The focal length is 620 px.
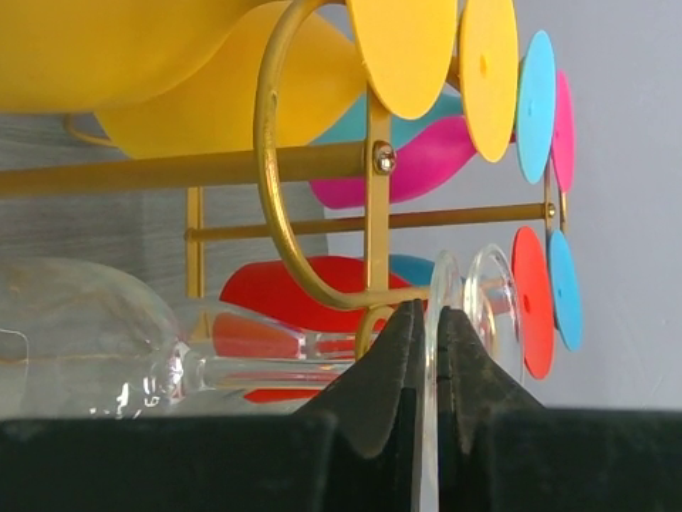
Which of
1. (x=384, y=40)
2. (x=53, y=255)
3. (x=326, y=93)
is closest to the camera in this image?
(x=384, y=40)

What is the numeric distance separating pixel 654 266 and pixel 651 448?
66.5 cm

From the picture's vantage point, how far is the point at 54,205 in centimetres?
46.7

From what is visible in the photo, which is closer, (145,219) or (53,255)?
(53,255)

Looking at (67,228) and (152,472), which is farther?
(67,228)

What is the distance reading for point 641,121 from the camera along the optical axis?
0.608m

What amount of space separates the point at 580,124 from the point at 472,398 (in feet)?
2.053

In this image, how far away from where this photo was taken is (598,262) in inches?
25.27

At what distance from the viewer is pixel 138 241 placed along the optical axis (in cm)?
52.6

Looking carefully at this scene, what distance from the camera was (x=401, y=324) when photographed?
126mm

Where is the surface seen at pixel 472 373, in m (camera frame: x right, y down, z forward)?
(0.021, 0.019, 0.096)

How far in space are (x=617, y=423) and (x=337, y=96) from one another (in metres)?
0.231

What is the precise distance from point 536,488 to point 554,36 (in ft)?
2.297

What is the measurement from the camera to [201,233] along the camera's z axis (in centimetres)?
53.0

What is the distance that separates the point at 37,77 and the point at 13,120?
27.9cm

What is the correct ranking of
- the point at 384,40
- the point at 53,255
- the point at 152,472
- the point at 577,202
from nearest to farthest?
the point at 152,472, the point at 384,40, the point at 53,255, the point at 577,202

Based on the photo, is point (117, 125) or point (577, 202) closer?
point (117, 125)

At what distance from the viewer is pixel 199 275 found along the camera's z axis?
0.559 m

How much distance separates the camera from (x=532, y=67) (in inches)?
10.87

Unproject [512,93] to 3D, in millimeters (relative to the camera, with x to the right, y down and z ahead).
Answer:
(73, -70, 253)

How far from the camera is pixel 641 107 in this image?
60.6cm

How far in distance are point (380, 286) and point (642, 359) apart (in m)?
0.571

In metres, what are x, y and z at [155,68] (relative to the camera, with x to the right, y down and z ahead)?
(-0.055, -0.057, 0.194)
